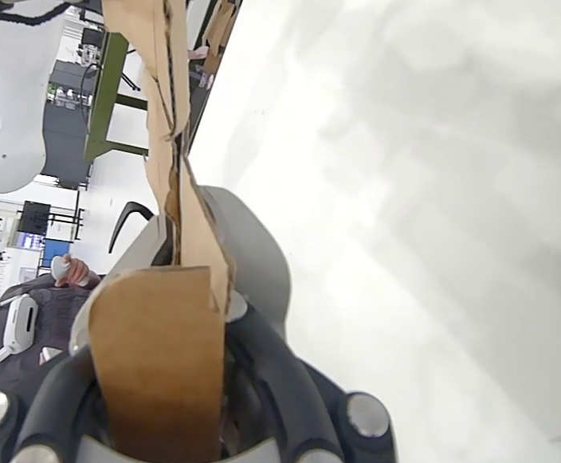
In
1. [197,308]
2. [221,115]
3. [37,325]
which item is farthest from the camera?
[37,325]

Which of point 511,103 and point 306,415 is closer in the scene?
point 306,415

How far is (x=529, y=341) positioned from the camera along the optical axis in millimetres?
226

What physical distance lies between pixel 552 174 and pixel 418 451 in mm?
191

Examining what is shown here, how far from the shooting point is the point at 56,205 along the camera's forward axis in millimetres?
4972

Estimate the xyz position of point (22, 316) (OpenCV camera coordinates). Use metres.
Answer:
(-0.689, 0.234, 0.904)

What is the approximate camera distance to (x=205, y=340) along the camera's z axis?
0.08 metres

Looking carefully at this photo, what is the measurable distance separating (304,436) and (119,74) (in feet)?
3.42

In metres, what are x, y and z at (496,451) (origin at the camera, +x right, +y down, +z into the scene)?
(0.119, 0.121, 0.233)

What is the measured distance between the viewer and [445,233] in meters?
0.27

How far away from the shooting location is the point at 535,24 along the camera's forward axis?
232 millimetres

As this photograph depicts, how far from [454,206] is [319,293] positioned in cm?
15.4

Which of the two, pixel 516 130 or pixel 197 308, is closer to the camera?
pixel 197 308

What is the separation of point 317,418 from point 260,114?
0.48 m

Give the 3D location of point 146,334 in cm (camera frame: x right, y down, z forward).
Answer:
(-2.8, 2.1, 7.5)

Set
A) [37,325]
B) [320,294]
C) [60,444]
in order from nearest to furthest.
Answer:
[60,444] → [320,294] → [37,325]

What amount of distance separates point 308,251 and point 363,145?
119 mm

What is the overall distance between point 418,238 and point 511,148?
82 mm

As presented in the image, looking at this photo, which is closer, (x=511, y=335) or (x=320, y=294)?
(x=511, y=335)

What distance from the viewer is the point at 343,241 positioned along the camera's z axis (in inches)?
14.10

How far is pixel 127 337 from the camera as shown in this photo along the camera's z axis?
0.07 metres

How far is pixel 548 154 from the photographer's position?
0.23 metres

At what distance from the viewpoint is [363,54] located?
0.35 meters
